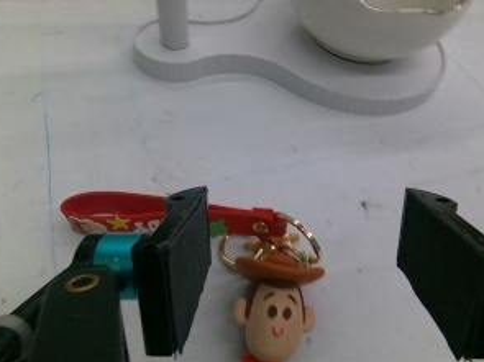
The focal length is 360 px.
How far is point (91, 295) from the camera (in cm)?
6.3
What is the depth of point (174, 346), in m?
0.075
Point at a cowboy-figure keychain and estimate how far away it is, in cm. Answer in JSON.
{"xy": [274, 315], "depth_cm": 14.9}
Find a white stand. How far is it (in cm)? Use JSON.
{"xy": [261, 45], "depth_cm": 27.1}
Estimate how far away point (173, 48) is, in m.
0.254
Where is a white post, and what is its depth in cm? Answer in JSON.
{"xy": [169, 22], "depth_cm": 24.1}
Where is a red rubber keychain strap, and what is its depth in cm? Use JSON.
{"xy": [100, 212], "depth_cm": 17.1}
